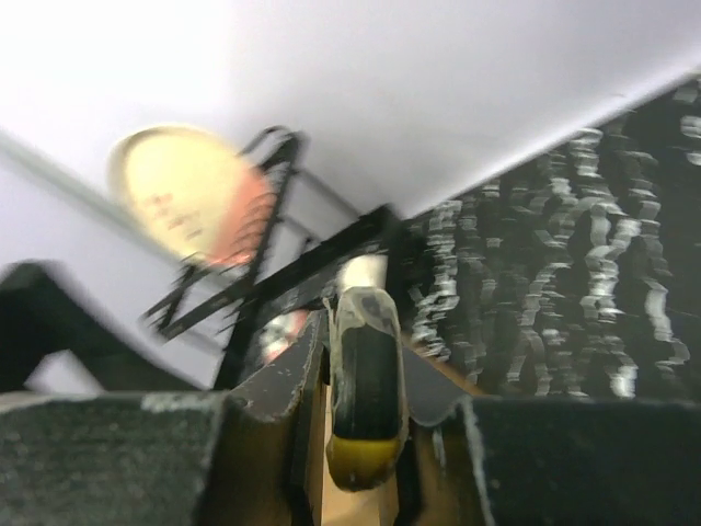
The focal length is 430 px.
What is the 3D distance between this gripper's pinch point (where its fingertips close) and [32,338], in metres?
0.172

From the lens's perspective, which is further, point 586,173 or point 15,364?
point 586,173

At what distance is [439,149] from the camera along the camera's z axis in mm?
642

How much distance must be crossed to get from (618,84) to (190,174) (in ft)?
1.758

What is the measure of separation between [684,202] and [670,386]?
18.4 cm

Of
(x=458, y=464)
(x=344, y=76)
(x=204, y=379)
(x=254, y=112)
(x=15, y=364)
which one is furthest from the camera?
(x=204, y=379)

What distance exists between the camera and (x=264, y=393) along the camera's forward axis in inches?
3.18

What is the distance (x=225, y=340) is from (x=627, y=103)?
0.853 metres

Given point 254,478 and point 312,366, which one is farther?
point 312,366

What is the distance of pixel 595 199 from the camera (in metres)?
0.480

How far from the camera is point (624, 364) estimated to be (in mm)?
360

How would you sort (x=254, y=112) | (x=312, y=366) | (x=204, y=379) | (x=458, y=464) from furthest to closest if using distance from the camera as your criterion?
(x=204, y=379)
(x=254, y=112)
(x=312, y=366)
(x=458, y=464)

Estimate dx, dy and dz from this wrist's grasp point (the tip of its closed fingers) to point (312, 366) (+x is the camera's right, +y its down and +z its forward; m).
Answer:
(-0.008, 0.003, -0.053)

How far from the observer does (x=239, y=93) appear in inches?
24.70

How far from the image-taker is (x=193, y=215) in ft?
1.836

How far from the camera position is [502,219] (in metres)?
0.574

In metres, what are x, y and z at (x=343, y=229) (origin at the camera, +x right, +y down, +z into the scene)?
(-0.019, -0.065, 0.732)

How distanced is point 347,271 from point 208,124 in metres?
0.323

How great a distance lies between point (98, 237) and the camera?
84.9 cm

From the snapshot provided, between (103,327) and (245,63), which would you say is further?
(245,63)

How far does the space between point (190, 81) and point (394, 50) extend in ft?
1.000

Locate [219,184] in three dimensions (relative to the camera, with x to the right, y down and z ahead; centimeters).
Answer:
(-16.3, -10.0, 51.5)

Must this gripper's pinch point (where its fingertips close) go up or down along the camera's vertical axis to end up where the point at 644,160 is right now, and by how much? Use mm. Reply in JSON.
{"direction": "up", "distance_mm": 136}

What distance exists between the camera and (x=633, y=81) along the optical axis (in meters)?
0.518

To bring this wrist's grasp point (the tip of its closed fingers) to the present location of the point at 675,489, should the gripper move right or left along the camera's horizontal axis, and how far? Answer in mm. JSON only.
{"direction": "right", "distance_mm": 24}

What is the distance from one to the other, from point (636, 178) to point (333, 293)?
492 mm

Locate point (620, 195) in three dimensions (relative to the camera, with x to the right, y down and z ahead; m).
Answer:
(0.286, -0.078, 0.458)
